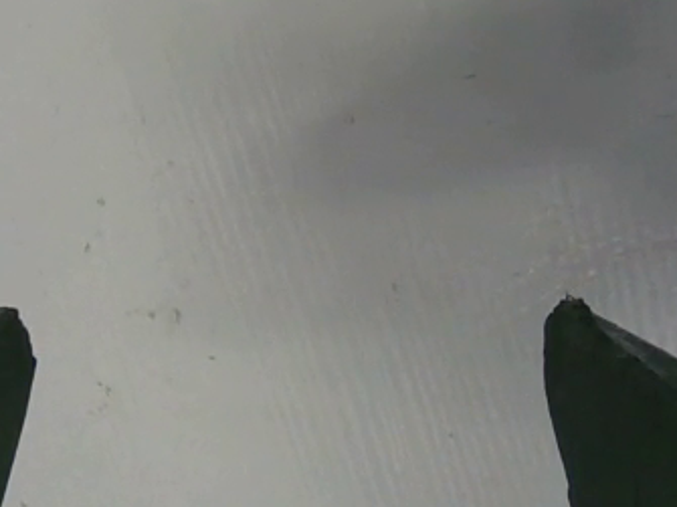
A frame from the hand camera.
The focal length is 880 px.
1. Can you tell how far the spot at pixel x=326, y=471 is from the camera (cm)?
25.0
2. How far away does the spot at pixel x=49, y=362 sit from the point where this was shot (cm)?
28.5
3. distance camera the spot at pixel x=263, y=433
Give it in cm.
25.5
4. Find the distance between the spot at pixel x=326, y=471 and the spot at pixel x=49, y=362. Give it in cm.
10.1
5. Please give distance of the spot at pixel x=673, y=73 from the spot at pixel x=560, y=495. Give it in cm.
10.6
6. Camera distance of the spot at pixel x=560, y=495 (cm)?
22.1
